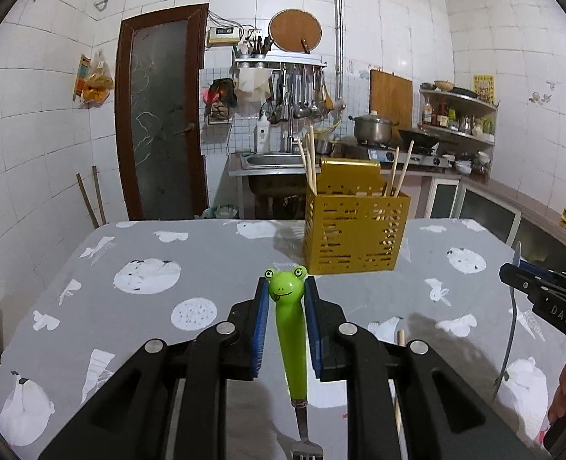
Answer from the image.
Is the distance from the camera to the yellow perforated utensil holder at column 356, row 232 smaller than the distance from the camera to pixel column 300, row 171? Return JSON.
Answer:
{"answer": true}
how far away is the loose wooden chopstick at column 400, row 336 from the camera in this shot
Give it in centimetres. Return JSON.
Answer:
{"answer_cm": 23.6}
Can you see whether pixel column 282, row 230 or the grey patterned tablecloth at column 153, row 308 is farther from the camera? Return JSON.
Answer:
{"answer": "pixel column 282, row 230"}
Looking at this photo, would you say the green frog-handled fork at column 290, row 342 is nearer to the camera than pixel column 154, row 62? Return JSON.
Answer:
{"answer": true}
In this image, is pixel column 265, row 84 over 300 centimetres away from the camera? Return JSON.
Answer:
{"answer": false}
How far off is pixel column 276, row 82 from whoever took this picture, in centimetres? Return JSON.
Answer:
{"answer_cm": 129.0}
